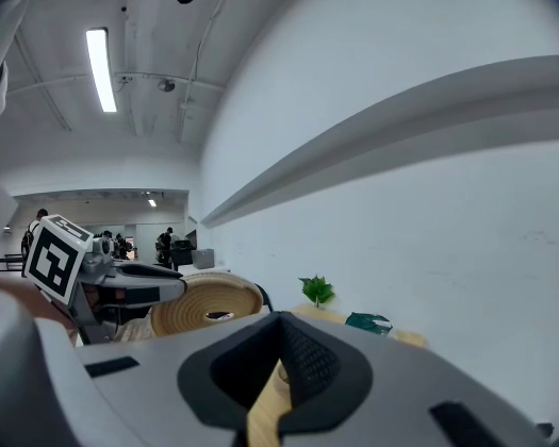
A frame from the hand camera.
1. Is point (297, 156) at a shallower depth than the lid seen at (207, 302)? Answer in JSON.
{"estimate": false}
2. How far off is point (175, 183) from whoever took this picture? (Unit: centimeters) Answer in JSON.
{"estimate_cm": 302.8}
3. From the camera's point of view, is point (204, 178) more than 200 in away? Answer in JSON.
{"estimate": false}
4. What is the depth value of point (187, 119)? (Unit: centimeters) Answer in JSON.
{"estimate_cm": 242.8}
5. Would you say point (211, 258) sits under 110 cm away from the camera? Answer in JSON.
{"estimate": false}
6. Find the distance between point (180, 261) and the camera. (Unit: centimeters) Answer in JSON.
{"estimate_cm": 294.9}
